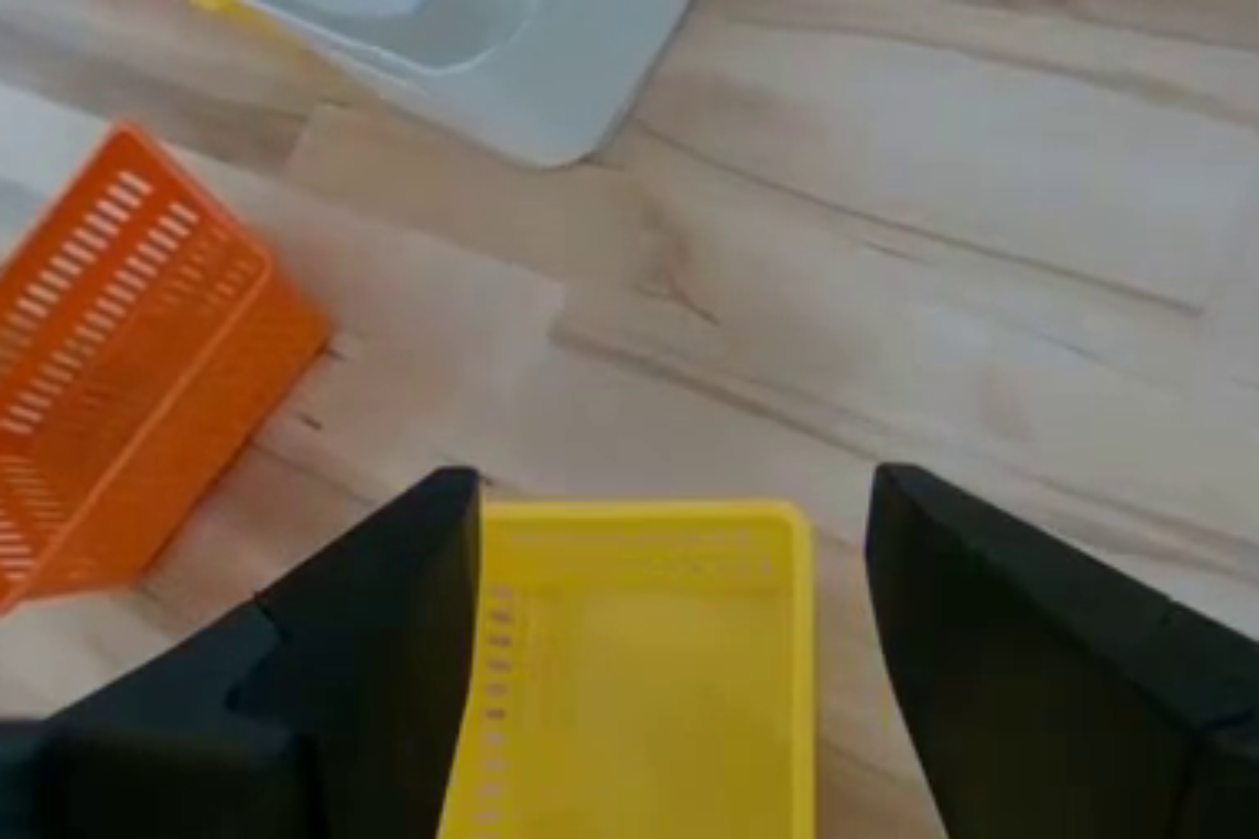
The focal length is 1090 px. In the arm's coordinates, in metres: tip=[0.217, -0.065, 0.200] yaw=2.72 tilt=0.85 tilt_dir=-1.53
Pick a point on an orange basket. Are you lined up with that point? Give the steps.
Orange basket: pixel (137, 341)
Going straight down, the gripper lands at: (977, 670)
Offset right in the picture ≈ -0.314 m
Offset up in the picture ≈ 0.141 m
Picture right, in the arm's axes = (cos(yaw), sin(yaw)) = (cos(2.72), sin(2.72)) = (-0.912, 0.409)
Picture up, in the arm's axes = (-sin(yaw), cos(yaw)) = (-0.409, -0.912)
Move = offset right · picture right + offset up · picture up = -0.314 · (-0.912, 0.409) + 0.141 · (-0.409, -0.912) = (0.229, -0.257) m
New position = tip + move = (0.217, -0.065) + (0.229, -0.257) = (0.446, -0.322) m
Distance to move = √(0.229² + (-0.257)²) = 0.344 m
Lined up (within 0.02 m)? 0.344 ≥ 0.02, so no
